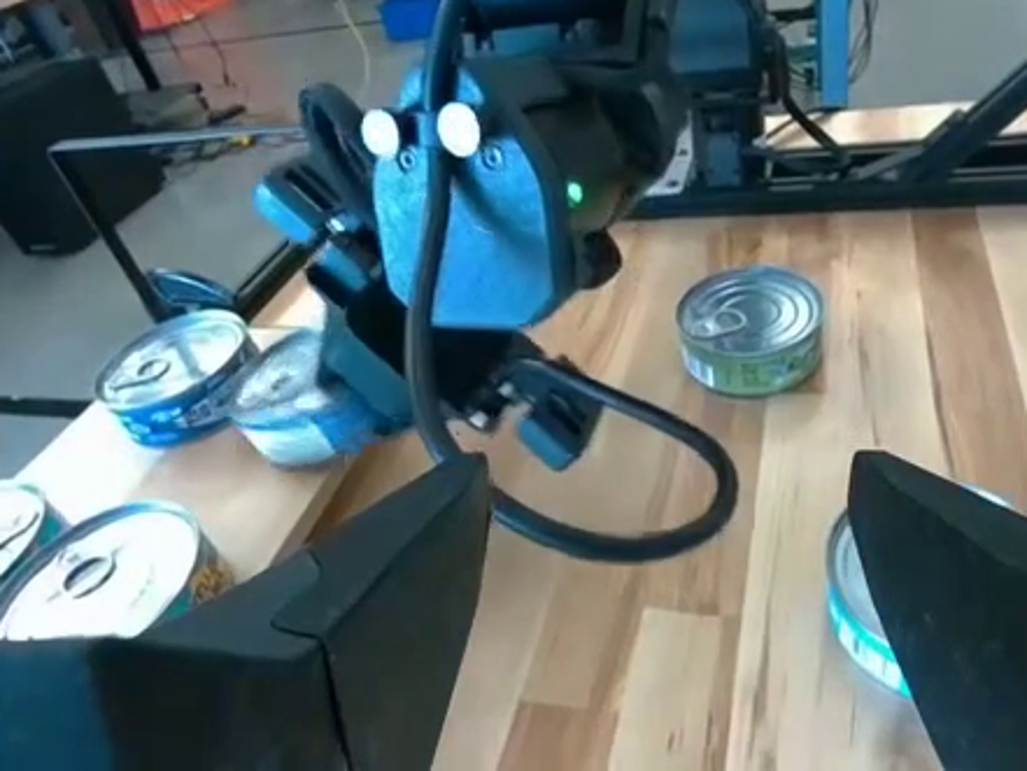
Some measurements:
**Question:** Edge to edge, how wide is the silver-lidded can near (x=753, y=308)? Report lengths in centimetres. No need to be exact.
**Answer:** approx. 8 cm

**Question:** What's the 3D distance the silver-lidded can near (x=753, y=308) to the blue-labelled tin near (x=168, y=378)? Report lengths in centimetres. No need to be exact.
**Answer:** approx. 33 cm

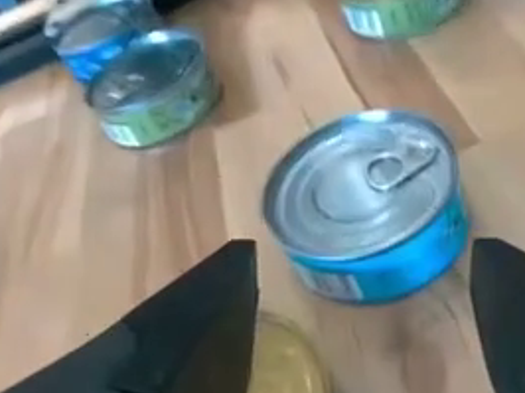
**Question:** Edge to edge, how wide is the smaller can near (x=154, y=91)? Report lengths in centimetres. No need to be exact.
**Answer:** approx. 7 cm

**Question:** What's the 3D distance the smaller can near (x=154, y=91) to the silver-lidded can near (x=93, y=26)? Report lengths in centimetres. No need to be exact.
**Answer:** approx. 15 cm

